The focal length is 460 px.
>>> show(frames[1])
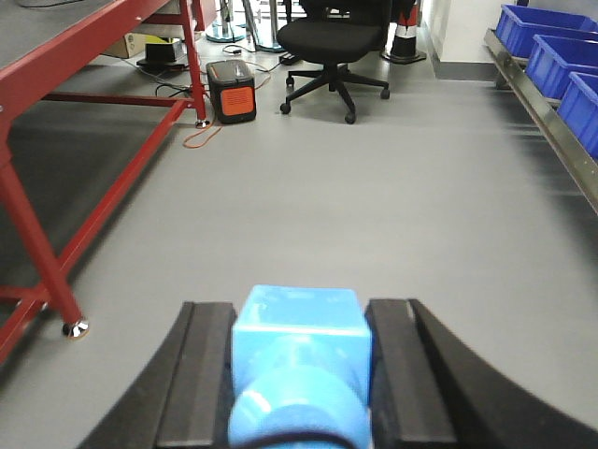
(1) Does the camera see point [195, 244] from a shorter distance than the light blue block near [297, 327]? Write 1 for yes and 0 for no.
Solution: 0
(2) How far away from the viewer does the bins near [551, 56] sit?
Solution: 6 ft
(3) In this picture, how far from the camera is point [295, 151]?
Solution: 7 ft
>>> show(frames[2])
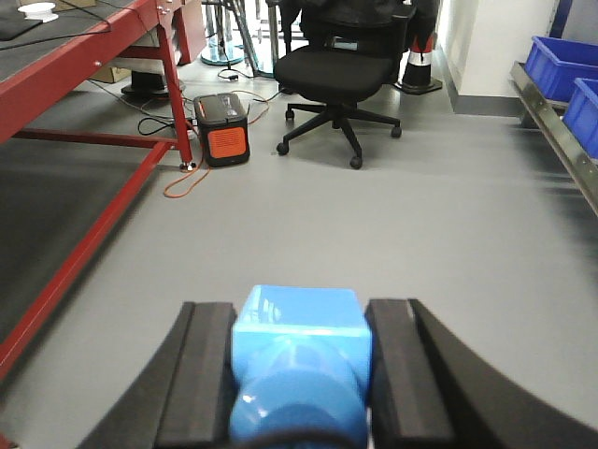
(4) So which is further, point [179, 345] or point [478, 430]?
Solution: point [179, 345]
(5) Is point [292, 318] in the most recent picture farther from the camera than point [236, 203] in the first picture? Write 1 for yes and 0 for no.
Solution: 0
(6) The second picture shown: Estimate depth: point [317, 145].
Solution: 8 ft
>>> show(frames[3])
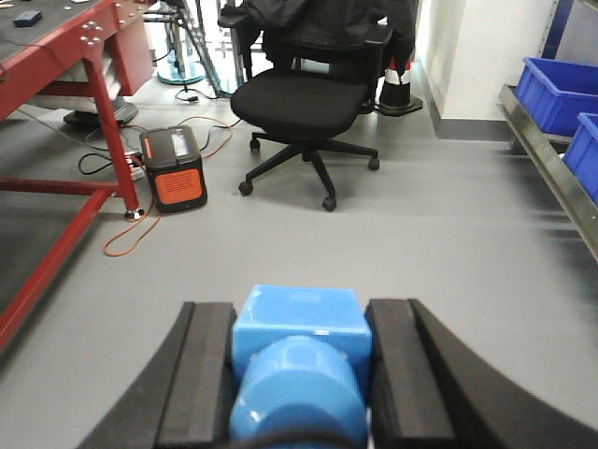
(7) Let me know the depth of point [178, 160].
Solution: 6 ft
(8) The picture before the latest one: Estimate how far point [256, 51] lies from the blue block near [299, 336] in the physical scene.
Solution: 11 ft
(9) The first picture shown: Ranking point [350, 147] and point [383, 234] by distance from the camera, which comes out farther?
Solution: point [350, 147]
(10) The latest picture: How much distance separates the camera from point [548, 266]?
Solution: 5 ft
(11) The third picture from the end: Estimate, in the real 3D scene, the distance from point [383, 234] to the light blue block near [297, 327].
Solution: 6 ft
